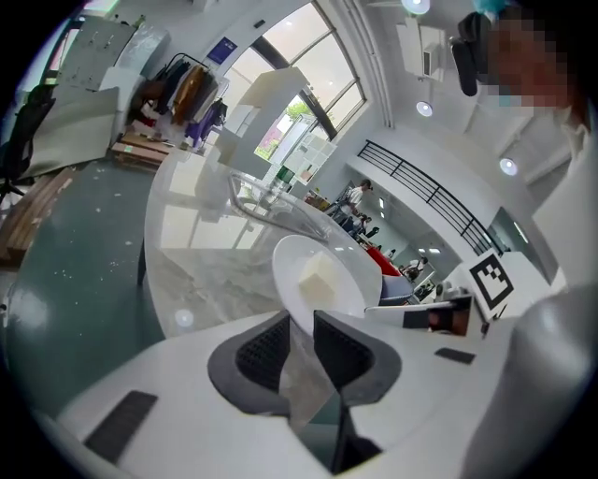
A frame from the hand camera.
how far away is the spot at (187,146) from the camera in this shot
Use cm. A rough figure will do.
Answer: 165 centimetres.
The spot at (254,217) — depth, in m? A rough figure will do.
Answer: 0.29 metres.
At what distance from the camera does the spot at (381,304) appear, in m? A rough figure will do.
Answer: 0.54 metres.
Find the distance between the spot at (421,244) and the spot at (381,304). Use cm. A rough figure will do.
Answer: 653 centimetres.
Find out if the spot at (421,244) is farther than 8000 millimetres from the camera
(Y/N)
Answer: N.
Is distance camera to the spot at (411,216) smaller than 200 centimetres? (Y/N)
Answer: N.
